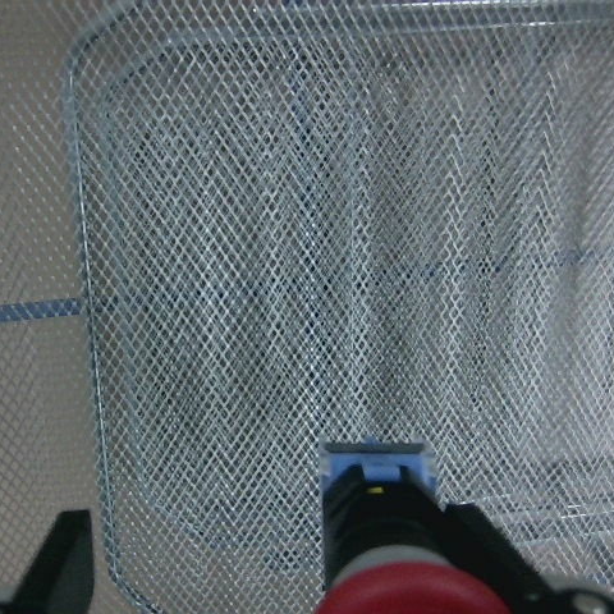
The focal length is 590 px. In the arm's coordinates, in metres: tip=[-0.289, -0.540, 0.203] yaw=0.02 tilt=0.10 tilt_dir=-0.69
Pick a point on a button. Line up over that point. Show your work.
Button: pixel (392, 550)
Going straight down, the gripper lands at: (219, 365)
Offset right in the picture ≈ 0.030 m
Offset up in the picture ≈ -0.001 m
Picture right, in the arm's axes = (cos(yaw), sin(yaw)) = (cos(0.02), sin(0.02)) = (1.000, 0.020)
Picture up, in the arm's axes = (-sin(yaw), cos(yaw)) = (-0.020, 1.000)
Move = offset right × picture right + offset up × picture up = 0.030 × (1.000, 0.020) + (-0.001) × (-0.020, 1.000) = (0.030, 0.000) m
New position = tip + move = (-0.289, -0.540) + (0.030, 0.000) = (-0.259, -0.540) m
Distance to move = √(0.030² + 0.000²) = 0.030 m
Lined up to begin with (within 0.02 m)? 0.030 ≥ 0.02, so no
